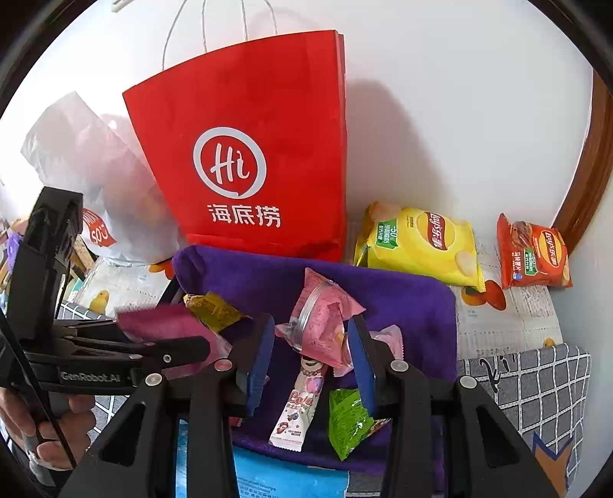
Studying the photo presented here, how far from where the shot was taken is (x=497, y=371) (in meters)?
0.19

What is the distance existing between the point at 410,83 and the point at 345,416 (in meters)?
0.36

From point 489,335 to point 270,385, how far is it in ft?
0.88

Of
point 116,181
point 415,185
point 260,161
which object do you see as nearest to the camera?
point 260,161

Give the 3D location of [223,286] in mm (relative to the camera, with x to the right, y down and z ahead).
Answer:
(-118, 34, 299)

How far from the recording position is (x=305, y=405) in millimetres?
173

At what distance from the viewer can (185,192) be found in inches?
9.80

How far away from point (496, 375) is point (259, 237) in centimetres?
33.3

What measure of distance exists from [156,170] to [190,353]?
219mm

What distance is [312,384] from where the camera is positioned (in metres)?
0.19

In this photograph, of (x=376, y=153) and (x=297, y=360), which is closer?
(x=297, y=360)

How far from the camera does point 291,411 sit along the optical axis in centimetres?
17.6

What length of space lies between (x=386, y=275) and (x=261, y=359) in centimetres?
20.4

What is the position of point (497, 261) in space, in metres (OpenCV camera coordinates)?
(0.310, 0.001, 0.305)

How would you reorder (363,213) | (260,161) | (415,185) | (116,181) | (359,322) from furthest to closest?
(363,213), (415,185), (116,181), (260,161), (359,322)

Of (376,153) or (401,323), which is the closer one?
(401,323)

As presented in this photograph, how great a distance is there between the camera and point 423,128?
256 millimetres

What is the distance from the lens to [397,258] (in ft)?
0.89

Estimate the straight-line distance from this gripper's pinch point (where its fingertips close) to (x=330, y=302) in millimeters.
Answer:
92

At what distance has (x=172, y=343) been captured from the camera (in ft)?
0.42

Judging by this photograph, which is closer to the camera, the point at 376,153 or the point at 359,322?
the point at 359,322

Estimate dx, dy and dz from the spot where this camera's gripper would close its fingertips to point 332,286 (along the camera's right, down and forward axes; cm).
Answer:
(2.0, -1.0, 11.2)

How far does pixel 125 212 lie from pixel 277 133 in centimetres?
24.7

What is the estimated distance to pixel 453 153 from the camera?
0.27 metres

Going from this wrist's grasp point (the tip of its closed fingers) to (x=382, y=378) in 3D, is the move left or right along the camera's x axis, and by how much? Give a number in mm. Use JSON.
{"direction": "right", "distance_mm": 24}

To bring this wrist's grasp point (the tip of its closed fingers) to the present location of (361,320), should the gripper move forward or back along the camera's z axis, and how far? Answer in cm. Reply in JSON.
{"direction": "back", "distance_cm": 1.9}

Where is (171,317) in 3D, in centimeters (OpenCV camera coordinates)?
(-12.2, 4.9, 17.5)
